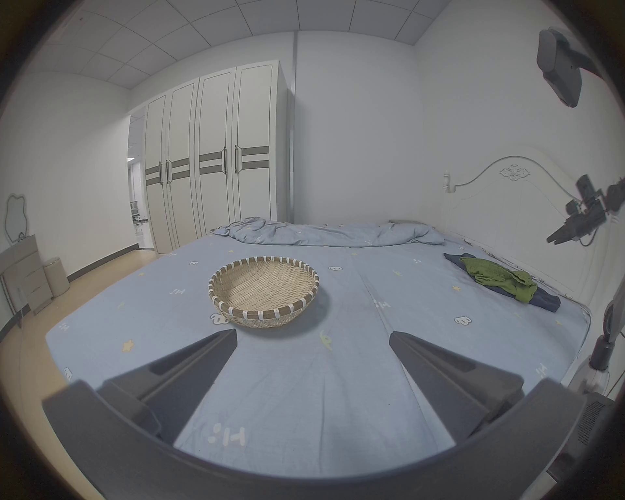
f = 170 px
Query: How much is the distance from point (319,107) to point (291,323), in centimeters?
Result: 206.6
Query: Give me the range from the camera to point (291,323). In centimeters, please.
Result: 35.7
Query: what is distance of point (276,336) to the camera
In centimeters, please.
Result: 31.8
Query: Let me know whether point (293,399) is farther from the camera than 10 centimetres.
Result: yes
